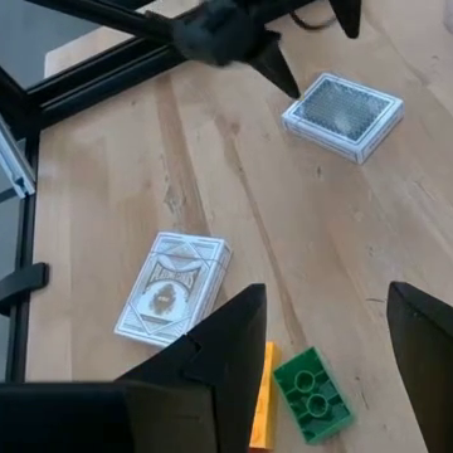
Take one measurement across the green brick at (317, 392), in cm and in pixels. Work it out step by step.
Actual size ≈ 3.2 cm
Edge pixels: (290, 409), (335, 383)
Size in pixels = sqrt((335 - 290)^2 + (409 - 383)^2) = 52 px
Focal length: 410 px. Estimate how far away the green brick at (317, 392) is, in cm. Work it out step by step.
Distance = focal length * actual size / size in pixels = 410 * 3.2 / 52 = 25.2 cm
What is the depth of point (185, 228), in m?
0.37
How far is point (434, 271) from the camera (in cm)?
28.5
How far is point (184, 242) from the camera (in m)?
0.33
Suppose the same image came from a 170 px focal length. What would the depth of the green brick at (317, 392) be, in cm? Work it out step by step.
Distance = focal length * actual size / size in pixels = 170 * 3.2 / 52 = 10.5 cm
